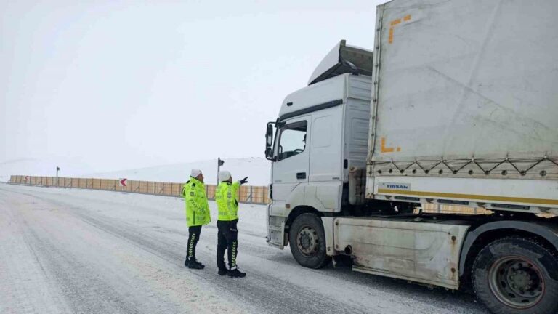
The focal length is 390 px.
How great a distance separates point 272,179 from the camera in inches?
314

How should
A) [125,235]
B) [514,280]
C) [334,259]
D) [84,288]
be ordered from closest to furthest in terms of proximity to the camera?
[514,280]
[84,288]
[334,259]
[125,235]

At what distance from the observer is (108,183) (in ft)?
145

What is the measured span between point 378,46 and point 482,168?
2443 millimetres

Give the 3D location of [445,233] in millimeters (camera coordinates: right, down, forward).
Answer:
(2061, 951, 4781)

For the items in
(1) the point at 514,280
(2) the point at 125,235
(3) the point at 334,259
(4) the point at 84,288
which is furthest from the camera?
(2) the point at 125,235

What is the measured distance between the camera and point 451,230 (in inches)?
186

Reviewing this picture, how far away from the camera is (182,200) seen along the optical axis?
26.7m

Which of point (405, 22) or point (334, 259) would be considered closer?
point (405, 22)

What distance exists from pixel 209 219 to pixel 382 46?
4334 millimetres

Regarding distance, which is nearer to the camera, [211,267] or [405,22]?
[405,22]

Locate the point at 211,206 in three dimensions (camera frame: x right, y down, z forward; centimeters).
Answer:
(-392, 283, 2222)

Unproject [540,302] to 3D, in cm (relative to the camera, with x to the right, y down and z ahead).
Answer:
(273, 152, 402)

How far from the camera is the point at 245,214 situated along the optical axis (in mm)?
18016

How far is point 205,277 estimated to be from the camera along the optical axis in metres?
6.11

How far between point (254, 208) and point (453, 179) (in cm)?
1679

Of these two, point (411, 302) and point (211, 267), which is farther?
point (211, 267)

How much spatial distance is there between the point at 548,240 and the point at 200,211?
519 centimetres

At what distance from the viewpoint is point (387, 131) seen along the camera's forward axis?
18.7 ft

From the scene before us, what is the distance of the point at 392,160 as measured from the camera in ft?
18.2

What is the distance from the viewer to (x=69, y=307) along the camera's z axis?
15.1 ft

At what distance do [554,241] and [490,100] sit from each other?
1.65 meters

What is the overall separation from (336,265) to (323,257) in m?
0.63
